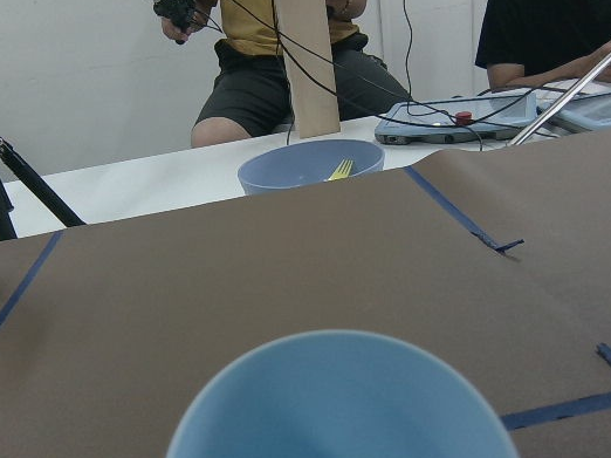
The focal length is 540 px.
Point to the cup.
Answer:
(344, 436)

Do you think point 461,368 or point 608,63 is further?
point 608,63

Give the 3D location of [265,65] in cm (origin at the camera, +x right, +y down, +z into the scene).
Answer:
(-11.0, -44.5, 149.8)

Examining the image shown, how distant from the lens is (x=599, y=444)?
24.9 centimetres

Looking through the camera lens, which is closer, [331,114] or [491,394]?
[491,394]

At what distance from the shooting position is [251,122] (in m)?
1.364

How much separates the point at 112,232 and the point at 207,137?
74.6 centimetres

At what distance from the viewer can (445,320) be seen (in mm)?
354

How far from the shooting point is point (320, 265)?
44.8 cm

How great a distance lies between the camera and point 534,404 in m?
0.277

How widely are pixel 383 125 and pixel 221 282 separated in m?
0.723

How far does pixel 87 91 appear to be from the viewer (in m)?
2.258

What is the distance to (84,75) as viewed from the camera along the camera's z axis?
7.316ft

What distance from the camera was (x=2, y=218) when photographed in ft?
2.285

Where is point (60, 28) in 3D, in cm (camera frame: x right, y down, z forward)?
(-95.7, -78.1, 214.6)

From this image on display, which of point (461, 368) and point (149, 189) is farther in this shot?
point (149, 189)

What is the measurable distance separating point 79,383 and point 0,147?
498 mm

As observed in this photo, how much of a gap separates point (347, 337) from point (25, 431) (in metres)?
0.233
